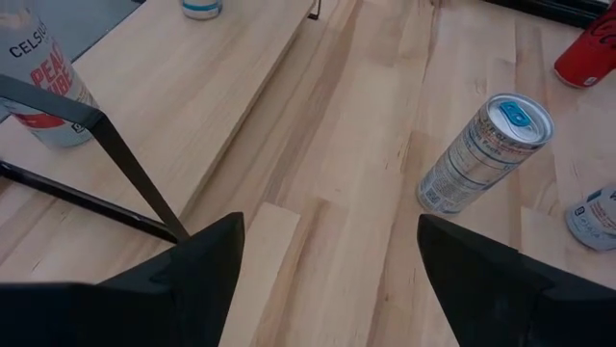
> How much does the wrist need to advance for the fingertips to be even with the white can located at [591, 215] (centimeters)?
19.4 centimeters
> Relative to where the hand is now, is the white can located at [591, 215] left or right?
right
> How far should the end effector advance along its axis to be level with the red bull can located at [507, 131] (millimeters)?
133 millimeters
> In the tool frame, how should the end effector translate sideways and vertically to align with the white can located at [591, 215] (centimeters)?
right by 28.3 centimeters, down by 9.3 centimeters
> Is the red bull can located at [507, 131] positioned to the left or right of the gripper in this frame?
right
